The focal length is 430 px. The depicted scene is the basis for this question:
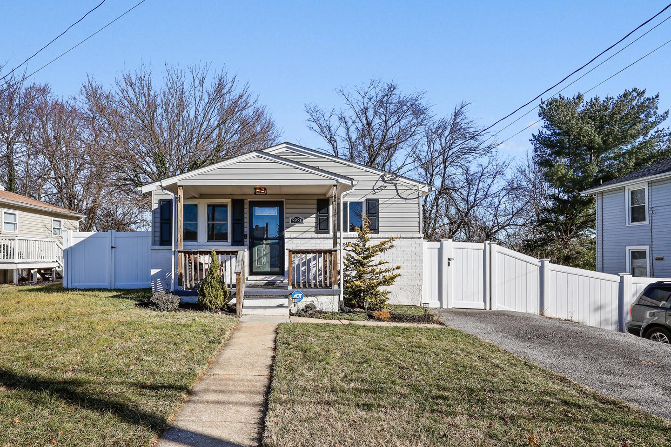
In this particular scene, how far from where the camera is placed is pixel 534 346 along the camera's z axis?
7.64 m

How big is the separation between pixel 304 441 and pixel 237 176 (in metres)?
7.68

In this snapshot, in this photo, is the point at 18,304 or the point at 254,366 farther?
the point at 18,304

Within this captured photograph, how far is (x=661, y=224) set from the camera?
16.6 m

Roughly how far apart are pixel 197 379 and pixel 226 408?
3.00ft

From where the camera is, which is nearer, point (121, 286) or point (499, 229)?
point (121, 286)

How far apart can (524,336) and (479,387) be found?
3.90m

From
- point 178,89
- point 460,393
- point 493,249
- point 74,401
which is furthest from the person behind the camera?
point 178,89

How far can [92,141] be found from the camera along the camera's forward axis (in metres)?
23.3

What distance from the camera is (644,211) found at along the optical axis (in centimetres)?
1743

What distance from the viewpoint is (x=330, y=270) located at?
34.5 ft

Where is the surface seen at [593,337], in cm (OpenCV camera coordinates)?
(485, 219, 866)

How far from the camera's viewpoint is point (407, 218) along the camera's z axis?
505 inches

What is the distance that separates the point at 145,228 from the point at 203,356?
1121 inches

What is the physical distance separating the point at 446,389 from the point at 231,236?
8.56m

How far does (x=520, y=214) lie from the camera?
28091mm

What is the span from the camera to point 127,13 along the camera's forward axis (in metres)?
8.16

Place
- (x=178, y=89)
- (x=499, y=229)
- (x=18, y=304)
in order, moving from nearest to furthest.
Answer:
1. (x=18, y=304)
2. (x=178, y=89)
3. (x=499, y=229)

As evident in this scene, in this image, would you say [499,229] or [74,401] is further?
[499,229]

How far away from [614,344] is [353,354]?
5.02 meters

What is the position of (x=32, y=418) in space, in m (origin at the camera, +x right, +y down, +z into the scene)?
(-2.66, 1.71, 3.46)

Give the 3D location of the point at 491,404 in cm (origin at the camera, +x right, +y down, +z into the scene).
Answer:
(157, 185, 452)

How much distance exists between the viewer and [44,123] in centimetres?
2531
